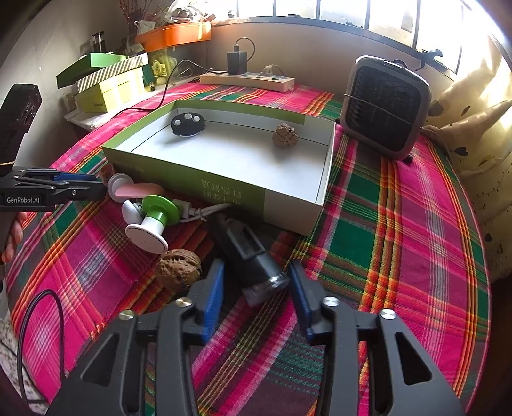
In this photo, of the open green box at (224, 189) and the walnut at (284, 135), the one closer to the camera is the open green box.
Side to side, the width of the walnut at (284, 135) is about 2.7 cm.
